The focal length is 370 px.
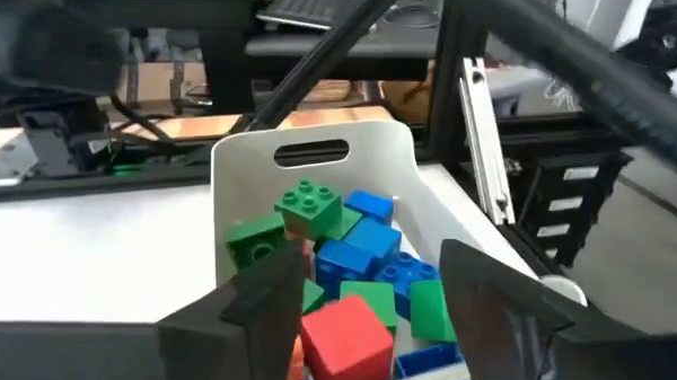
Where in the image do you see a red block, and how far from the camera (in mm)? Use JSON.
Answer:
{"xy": [344, 335], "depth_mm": 158}

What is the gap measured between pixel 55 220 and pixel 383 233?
11.10 inches

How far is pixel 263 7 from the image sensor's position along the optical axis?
0.615 metres

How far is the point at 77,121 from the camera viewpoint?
0.327m

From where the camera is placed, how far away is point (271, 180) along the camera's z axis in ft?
0.951

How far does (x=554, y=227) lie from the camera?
465 mm

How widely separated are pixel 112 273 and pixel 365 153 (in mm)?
210

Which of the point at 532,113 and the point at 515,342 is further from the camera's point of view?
the point at 532,113

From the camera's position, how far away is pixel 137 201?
1.114ft

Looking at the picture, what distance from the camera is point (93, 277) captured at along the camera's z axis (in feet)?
0.849

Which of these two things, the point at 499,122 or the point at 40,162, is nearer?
the point at 40,162

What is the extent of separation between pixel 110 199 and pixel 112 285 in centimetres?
11.9

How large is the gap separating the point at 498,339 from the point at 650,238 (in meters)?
1.748

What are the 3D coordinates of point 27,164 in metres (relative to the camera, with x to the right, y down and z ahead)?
(-0.293, -0.024, 0.344)

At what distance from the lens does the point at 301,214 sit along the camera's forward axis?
0.233m

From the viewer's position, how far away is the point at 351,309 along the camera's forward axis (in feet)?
0.558

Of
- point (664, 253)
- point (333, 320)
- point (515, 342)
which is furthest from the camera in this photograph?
point (664, 253)

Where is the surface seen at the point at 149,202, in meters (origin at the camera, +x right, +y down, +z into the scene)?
(-0.175, 0.012, 0.338)
